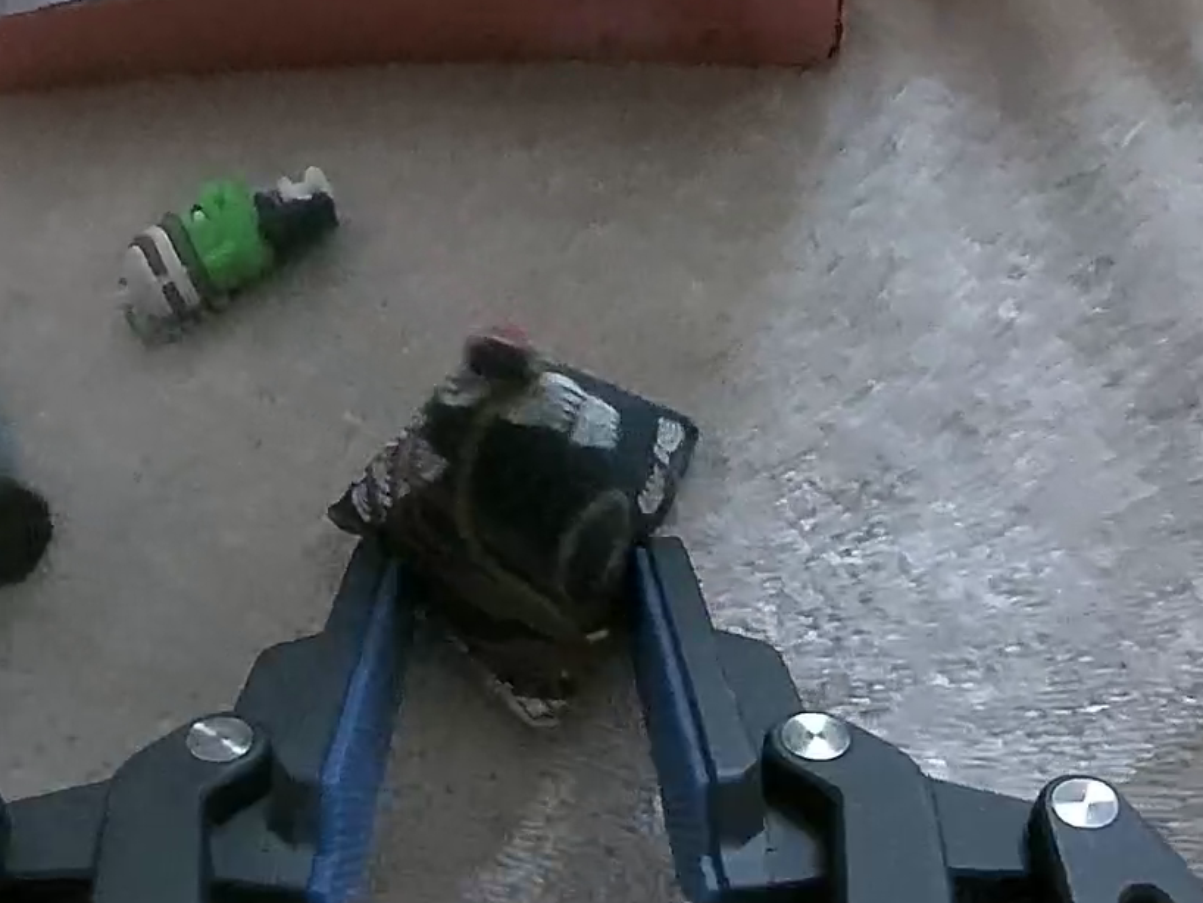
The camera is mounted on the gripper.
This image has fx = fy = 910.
(1) Where along the depth axis is the small black patterned pouch at (530, 490), counting from the camera?
Solution: 10.6 cm
(2) Does the small black patterned pouch at (530, 490) fit in 6 cm of space side to side?
Solution: yes
